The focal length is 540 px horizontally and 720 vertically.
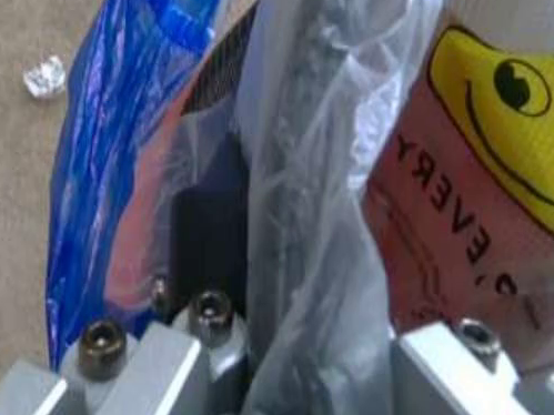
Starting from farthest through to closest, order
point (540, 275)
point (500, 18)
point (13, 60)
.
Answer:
1. point (13, 60)
2. point (540, 275)
3. point (500, 18)

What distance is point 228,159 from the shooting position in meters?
0.126

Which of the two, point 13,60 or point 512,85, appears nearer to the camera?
point 512,85

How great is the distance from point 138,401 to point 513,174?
0.179m

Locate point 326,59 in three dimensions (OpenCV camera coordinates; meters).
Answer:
(0.008, -0.019, 0.092)

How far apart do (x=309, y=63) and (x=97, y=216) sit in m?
0.073

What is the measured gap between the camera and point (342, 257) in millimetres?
92

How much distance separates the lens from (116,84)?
133mm

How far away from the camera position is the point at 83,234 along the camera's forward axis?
0.462 feet

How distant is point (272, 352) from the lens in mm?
94

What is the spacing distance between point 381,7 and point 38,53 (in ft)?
1.360

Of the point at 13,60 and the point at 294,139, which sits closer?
the point at 294,139

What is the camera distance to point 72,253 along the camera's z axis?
0.469 feet

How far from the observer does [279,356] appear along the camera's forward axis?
0.307 feet

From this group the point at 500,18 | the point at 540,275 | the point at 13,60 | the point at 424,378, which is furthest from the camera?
the point at 13,60

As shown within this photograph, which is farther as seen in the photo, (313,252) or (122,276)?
(122,276)

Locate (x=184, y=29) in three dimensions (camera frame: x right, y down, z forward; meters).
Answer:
(-0.022, -0.032, 0.127)

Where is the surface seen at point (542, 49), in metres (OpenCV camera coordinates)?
(0.087, -0.040, 0.191)

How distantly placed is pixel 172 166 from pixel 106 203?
1.9cm

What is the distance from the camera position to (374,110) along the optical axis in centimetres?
9.2

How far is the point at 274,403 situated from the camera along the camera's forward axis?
0.094 metres

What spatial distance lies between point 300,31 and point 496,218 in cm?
15.7

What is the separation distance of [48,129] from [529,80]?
353 mm
